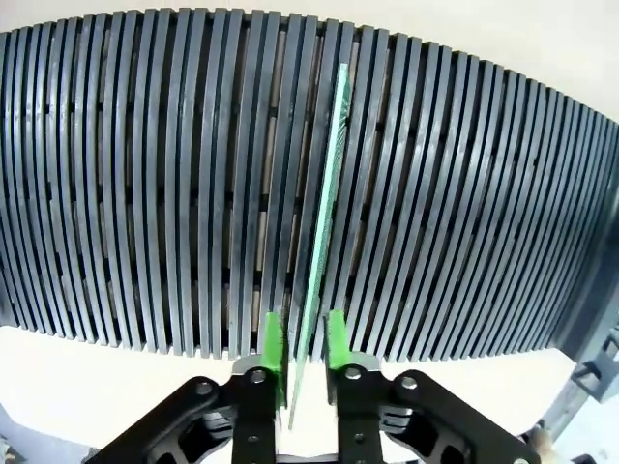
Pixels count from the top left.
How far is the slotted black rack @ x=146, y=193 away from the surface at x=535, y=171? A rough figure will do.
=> 20 centimetres
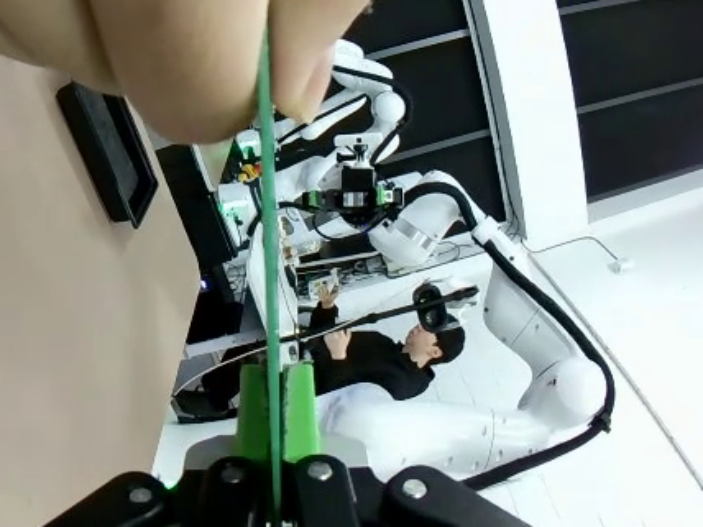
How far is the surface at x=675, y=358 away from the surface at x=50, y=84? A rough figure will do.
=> 380 centimetres
